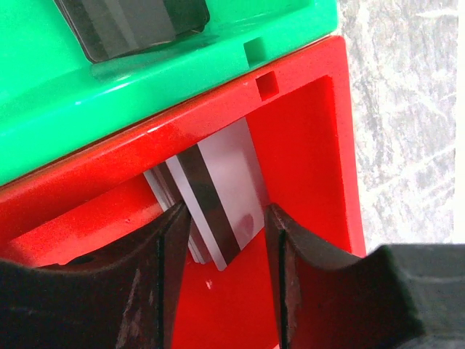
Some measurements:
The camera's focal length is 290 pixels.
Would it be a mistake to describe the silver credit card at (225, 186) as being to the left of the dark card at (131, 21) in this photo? yes
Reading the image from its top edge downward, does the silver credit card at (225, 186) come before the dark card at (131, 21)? no
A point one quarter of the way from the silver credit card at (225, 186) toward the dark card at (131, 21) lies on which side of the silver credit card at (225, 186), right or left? left
